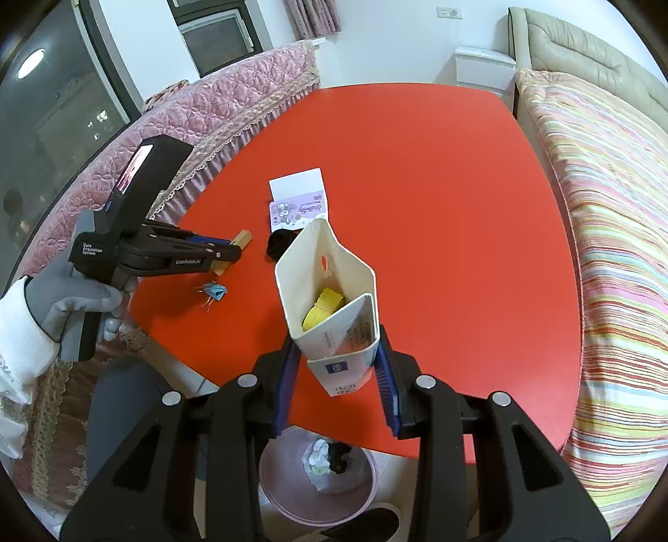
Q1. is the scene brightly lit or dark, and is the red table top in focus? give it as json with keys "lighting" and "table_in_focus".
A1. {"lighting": "bright", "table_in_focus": true}

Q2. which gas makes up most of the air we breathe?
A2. nitrogen

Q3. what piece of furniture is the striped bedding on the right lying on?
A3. the striped bedding is on a bed with a padded headboard.

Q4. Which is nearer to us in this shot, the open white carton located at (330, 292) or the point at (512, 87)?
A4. The open white carton located at (330, 292).

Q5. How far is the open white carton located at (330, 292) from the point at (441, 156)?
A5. About 281 mm.

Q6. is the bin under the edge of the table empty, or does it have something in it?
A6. it has some rubbish in it.

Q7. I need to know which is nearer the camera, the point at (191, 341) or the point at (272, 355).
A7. The point at (272, 355).

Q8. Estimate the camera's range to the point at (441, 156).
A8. About 306 mm.

